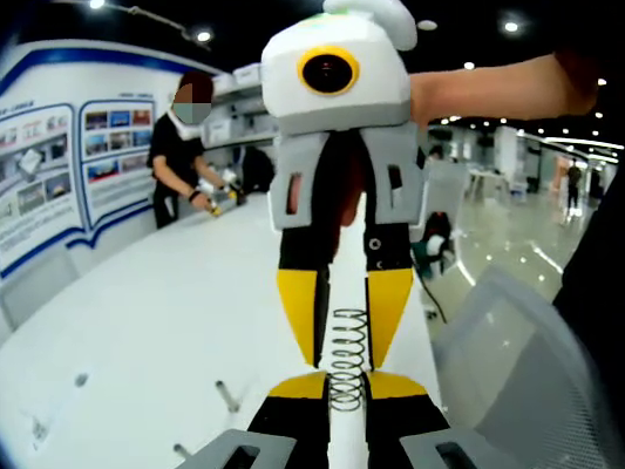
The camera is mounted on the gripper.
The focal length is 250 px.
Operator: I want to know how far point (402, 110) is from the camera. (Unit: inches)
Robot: About 4.4in.
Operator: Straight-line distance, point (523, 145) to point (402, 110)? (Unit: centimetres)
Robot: About 670.5cm.
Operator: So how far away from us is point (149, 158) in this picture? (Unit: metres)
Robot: About 1.136m.
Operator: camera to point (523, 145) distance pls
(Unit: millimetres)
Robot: About 4100mm.
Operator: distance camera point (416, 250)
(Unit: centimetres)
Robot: About 101.4cm.
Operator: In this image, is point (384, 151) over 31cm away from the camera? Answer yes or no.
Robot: No.
